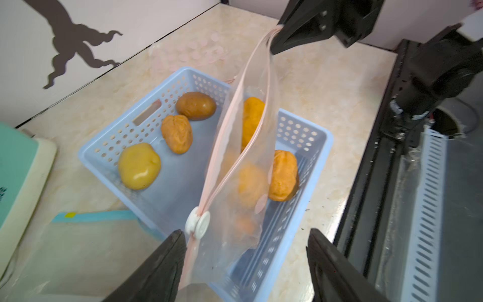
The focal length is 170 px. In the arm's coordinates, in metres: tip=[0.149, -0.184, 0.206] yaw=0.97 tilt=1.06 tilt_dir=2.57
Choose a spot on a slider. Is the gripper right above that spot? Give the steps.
Slider: pixel (197, 228)
Where the gripper would land: (250, 256)
Gap right in the picture ≈ -0.029 m
Gap up in the picture ≈ 0.007 m
Picture right, in the arm's axes = (cos(yaw), sin(yaw)) = (cos(0.97), sin(0.97)) = (0.565, 0.825)
Picture up, in the arm's axes = (-sin(yaw), cos(yaw)) = (-0.825, 0.565)
Move = gap right · picture right + gap up · picture up = -0.029 · (0.565, 0.825) + 0.007 · (-0.825, 0.565) = (-0.022, -0.020) m
Target = tip + move = (0.149, -0.184) + (-0.022, -0.020) = (0.127, -0.204) m
Distance to move = √((-0.022)² + (-0.020)²) = 0.030 m
Lined up (within 0.02 m)? 0.030 ≥ 0.02, so no
